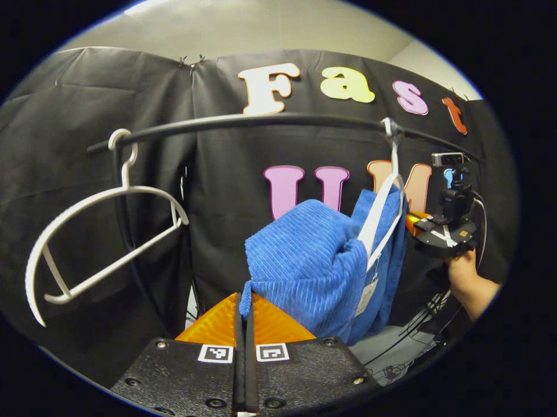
At what distance from the camera does pixel (229, 336) appear? Give it in inches.

2.9 inches.

Less than 10 inches from the camera: is that where pixel (120, 191) is?

Yes.

Checking: how far is pixel (269, 343) from pixel (325, 98)? Give it in inches.

32.4 inches.

Can you tell how much farther the camera is from pixel (325, 98) than from pixel (151, 322)? Give it in inches.

7.7 inches.

Pick the nearer of pixel (269, 343) and pixel (296, 91).

Pixel (269, 343).

Say the depth of pixel (97, 244). Give it in inches.

11.8 inches.

What distance separates pixel (229, 336) from pixel (120, 191)? Give it in inches.

7.8 inches.

Length of the straight line joining pixel (151, 322) and pixel (97, 244)? Give it in inches.

15.2 inches.

